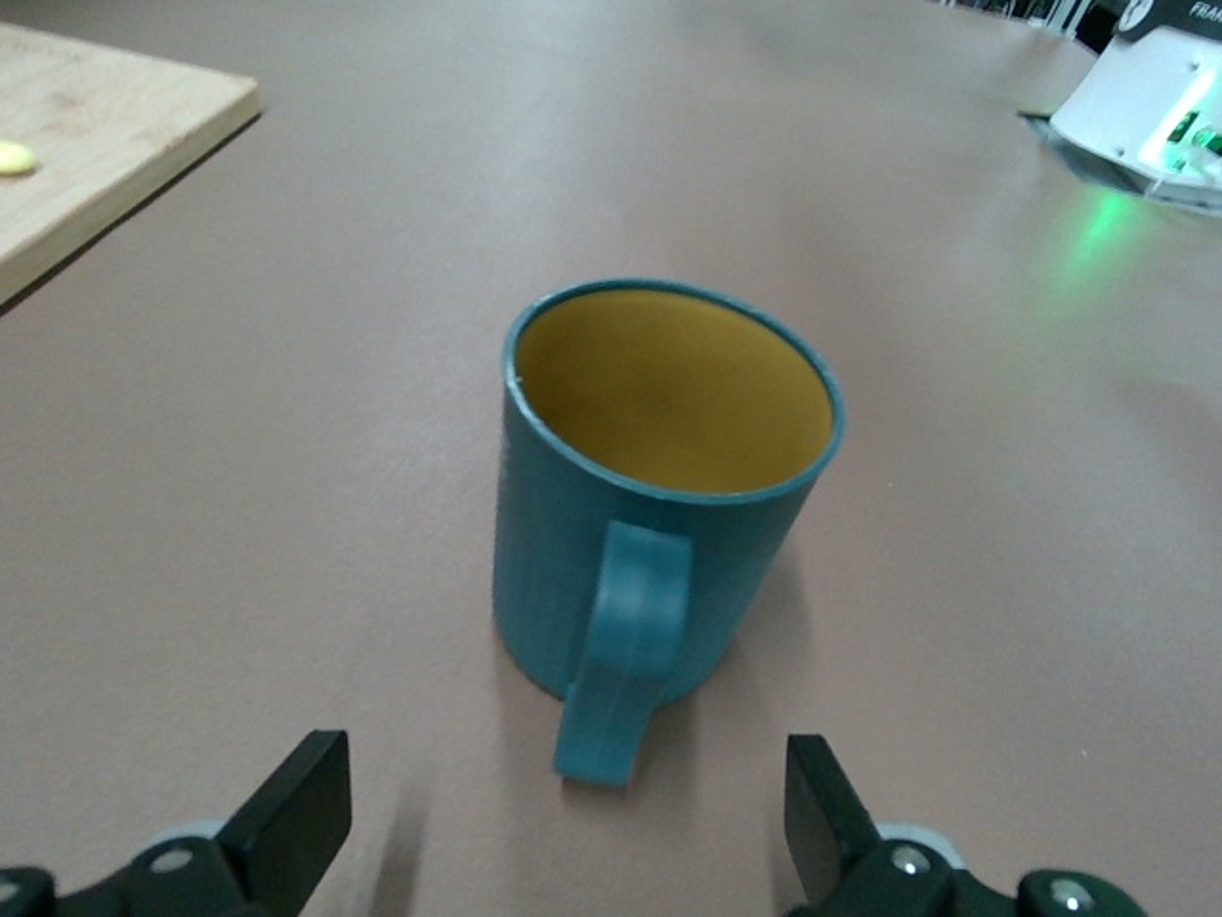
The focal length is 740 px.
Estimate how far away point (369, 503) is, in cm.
25.0
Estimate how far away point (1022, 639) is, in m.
0.257
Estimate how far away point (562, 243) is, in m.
0.404
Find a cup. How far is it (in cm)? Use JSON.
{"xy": [676, 421], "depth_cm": 22.1}
